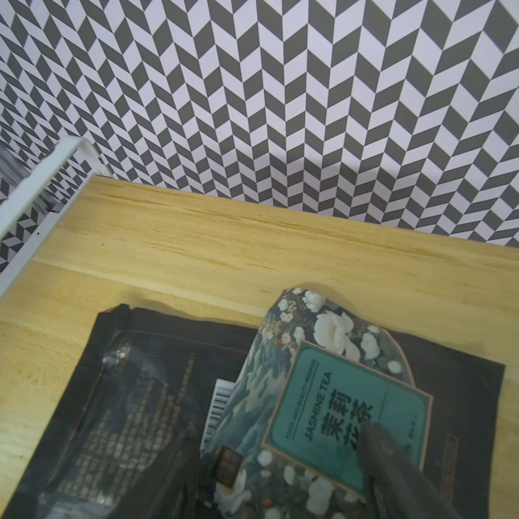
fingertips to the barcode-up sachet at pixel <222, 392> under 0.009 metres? No
